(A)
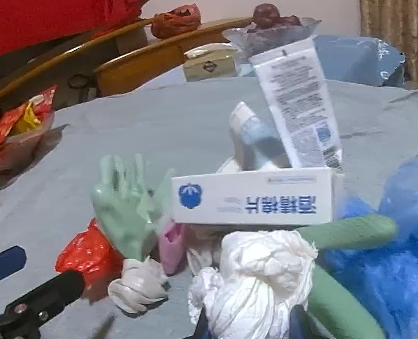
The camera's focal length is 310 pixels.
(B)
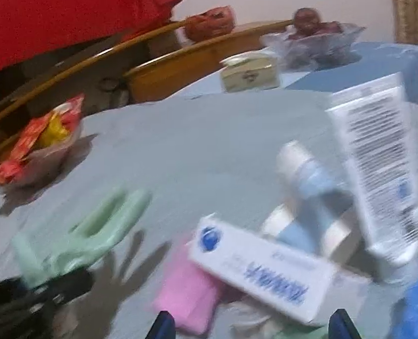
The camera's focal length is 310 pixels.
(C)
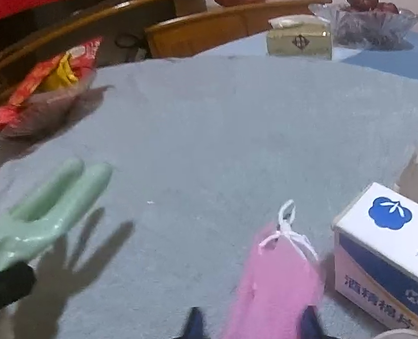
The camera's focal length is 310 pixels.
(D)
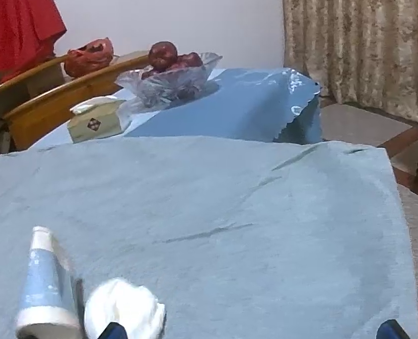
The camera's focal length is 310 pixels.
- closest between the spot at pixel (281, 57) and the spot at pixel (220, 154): spot at pixel (220, 154)
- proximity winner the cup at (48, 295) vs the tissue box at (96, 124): cup
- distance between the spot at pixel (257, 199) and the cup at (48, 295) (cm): 21.6
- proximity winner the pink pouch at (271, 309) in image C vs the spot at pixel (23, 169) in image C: pink pouch at (271, 309) in image C
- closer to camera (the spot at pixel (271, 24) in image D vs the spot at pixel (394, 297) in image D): spot at pixel (394, 297) in image D
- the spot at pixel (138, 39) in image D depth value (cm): 174.8
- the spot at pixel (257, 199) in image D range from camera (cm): 31.3
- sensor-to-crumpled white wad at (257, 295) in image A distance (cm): 10.3
